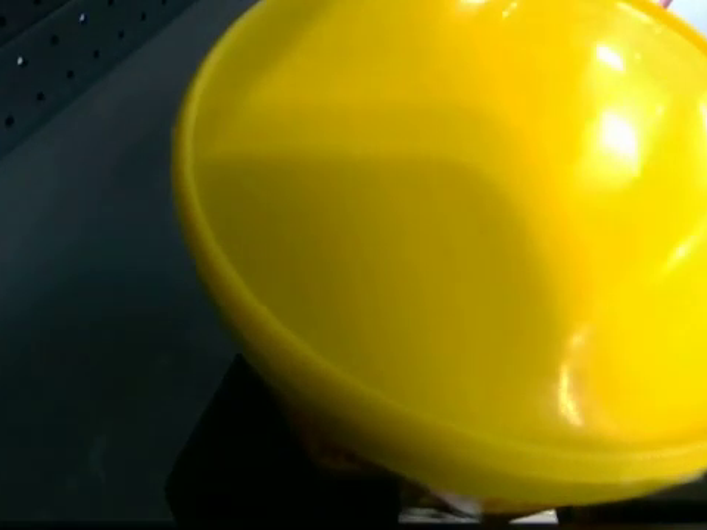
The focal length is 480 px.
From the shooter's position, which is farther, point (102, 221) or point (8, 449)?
point (102, 221)

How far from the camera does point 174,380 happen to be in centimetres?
23.6

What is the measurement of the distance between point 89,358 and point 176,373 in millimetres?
42

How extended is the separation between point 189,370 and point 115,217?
0.10m

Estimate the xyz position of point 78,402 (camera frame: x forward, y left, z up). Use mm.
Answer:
(227, 125, -63)

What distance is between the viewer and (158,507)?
20.7 centimetres

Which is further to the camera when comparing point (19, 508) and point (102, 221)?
point (102, 221)

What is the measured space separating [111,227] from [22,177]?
6.5cm

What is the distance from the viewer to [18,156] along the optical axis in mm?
297

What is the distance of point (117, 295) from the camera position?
0.837ft

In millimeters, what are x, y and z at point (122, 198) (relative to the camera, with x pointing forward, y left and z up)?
(288, 133, 39)

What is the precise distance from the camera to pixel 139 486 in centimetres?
21.0

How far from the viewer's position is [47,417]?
0.22m

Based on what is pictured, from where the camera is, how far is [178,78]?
344 mm

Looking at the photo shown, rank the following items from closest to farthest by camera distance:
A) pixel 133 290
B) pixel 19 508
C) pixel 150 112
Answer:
1. pixel 19 508
2. pixel 133 290
3. pixel 150 112

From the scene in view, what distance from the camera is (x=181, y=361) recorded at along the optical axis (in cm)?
24.0

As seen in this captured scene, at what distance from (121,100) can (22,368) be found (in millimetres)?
184

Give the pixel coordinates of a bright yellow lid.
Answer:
[504, 252]
